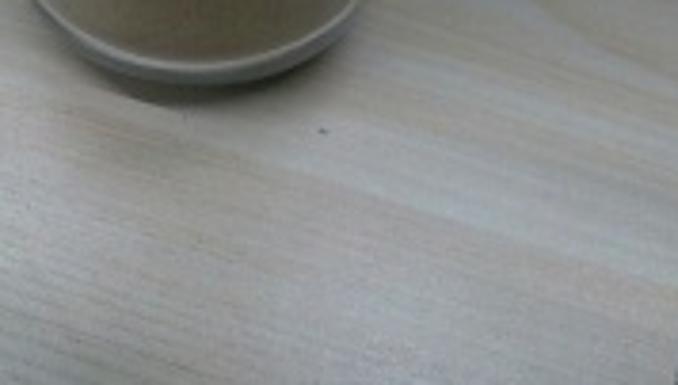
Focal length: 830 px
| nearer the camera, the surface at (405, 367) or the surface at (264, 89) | the surface at (405, 367) |
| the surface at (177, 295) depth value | 105 mm |
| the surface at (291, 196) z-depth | 117 mm |
